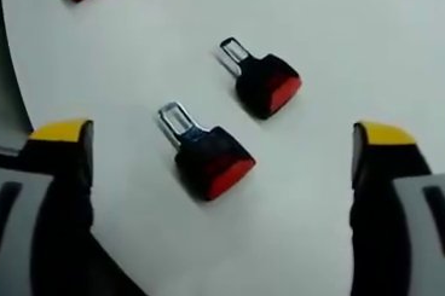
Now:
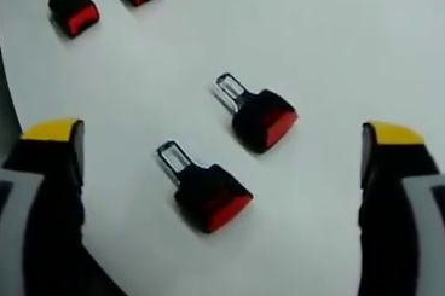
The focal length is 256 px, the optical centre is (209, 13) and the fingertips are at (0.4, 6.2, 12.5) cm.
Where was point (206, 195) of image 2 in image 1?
[207, 159]
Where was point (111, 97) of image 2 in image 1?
[114, 59]
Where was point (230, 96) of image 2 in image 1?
[234, 60]
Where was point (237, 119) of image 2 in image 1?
[240, 83]
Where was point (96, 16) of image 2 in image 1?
out of view
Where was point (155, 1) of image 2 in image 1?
out of view
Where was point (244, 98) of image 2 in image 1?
[248, 63]
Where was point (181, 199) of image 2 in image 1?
[182, 164]
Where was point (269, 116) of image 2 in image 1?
[273, 81]
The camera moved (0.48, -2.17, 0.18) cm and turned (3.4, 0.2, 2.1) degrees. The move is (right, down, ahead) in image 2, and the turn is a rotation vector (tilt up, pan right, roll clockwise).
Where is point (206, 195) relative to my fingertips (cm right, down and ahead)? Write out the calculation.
In image 1: (207, 159)
Lens distortion: too large to triangulate
Depth by eye: about 16.0 cm
Right of the camera: about -0.3 cm
Down from the camera: about 13.9 cm
From the fingertips = (right, down, depth) - fingertips = (-0.3, 13.9, 16.0) - (0.4, 6.2, 12.5) = (-0.7, 7.7, 3.5) cm
Would closing now pinch that exact spot? no
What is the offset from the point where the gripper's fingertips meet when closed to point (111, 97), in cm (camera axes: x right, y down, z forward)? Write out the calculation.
In image 1: (114, 59)
Lens distortion: too large to triangulate
Depth by eye: about 23.9 cm
Right of the camera: about -10.0 cm
Down from the camera: about 8.6 cm
From the fingertips = (right, down, depth) - fingertips = (-10.0, 8.6, 23.9) - (0.4, 6.2, 12.5) = (-10.4, 2.4, 11.4) cm
Would closing now pinch that exact spot? no
